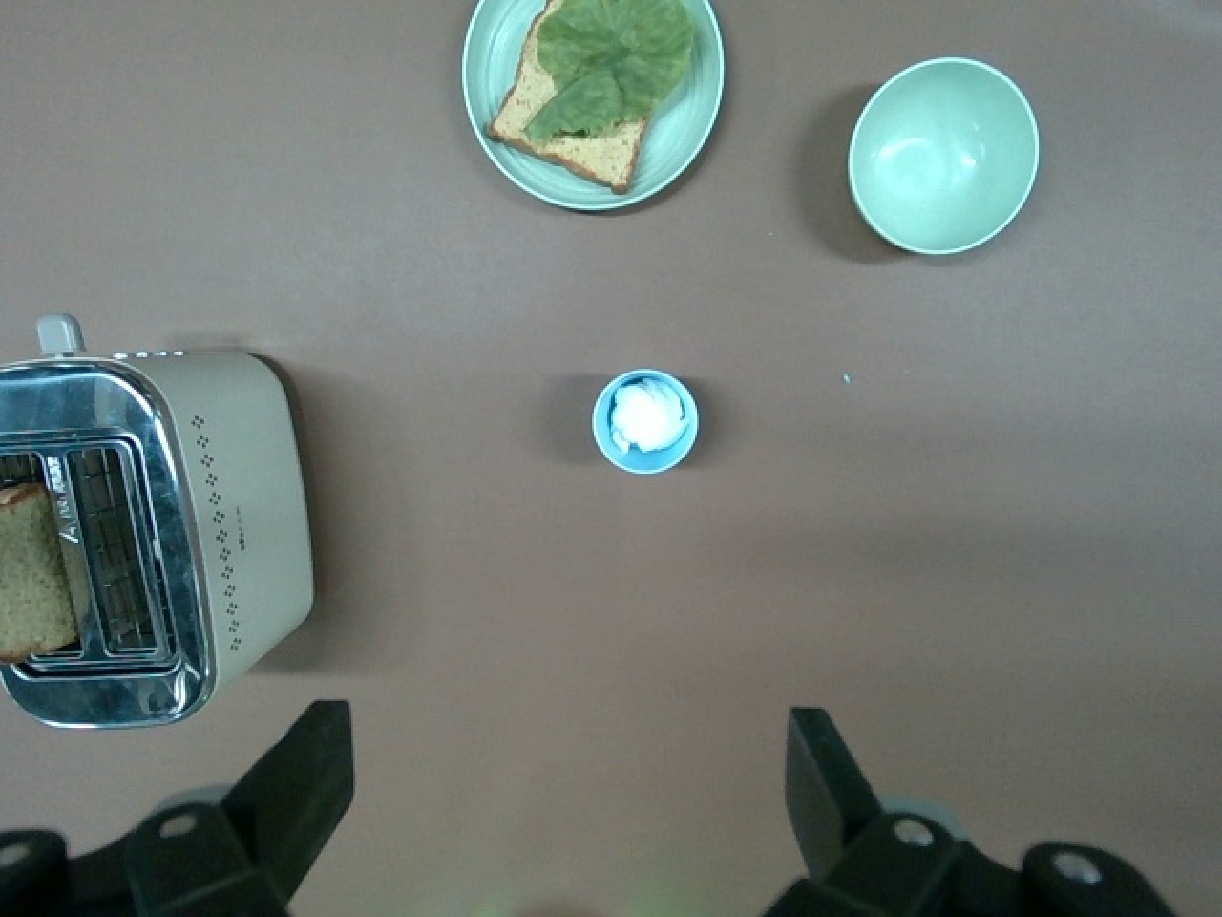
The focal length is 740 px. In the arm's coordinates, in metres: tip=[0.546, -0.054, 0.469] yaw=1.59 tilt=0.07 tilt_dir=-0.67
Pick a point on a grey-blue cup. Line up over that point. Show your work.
Grey-blue cup: at (638, 463)
Going straight down, the gripper lands at: (628, 462)
Offset right in the picture ≈ 0.009 m
Offset up in the picture ≈ 0.008 m
Picture right, in the arm's axes = (cos(yaw), sin(yaw)) = (cos(1.59), sin(1.59)) = (-0.019, 1.000)
Picture up, in the arm's axes = (-sin(yaw), cos(yaw)) = (-1.000, -0.019)
Move = offset right × picture right + offset up × picture up = 0.009 × (-0.019, 1.000) + 0.008 × (-1.000, -0.019) = (-0.008, 0.009) m
Goal = tip + move = (0.546, -0.054) + (-0.008, 0.009) = (0.538, -0.045) m
Length of the move = √((-0.008)² + 0.009²) = 0.012 m
Already lined up (within 0.02 m)? 0.012 < 0.02, so yes
